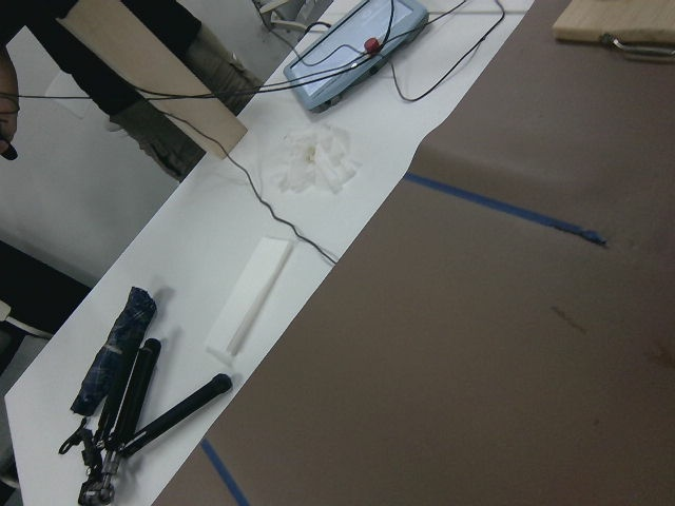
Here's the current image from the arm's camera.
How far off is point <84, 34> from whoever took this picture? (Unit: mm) Looks like 867mm.
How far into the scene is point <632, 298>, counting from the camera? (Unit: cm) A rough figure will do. Looks like 39cm.
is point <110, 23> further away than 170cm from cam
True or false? false
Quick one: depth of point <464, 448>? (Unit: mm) Looks like 404mm.
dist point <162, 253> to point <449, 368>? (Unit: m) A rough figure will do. They're about 0.76m apart.
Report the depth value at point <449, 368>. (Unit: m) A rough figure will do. 0.45m from the camera.
